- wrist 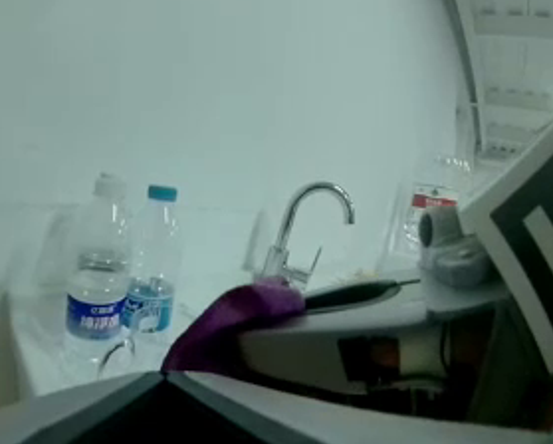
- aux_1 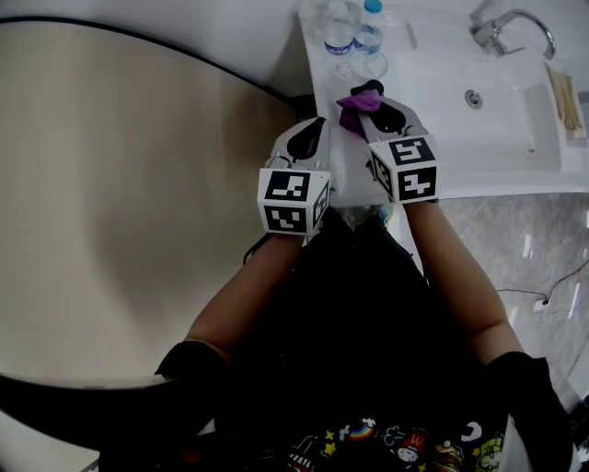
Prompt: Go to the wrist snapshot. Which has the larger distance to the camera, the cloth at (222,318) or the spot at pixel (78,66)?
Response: the spot at pixel (78,66)

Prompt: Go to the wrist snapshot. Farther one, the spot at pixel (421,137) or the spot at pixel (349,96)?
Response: the spot at pixel (421,137)

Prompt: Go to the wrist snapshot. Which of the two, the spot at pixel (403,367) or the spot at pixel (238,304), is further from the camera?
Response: the spot at pixel (238,304)

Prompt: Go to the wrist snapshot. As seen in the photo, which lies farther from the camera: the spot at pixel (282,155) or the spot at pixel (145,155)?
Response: the spot at pixel (282,155)

